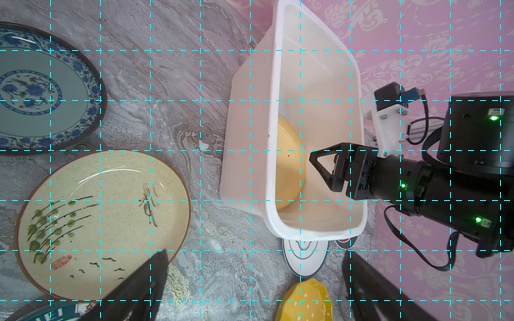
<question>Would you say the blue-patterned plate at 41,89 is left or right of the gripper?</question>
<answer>left</answer>
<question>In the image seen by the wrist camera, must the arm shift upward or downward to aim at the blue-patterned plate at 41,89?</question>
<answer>up</answer>
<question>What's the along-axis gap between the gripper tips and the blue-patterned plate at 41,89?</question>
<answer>0.186 m</answer>
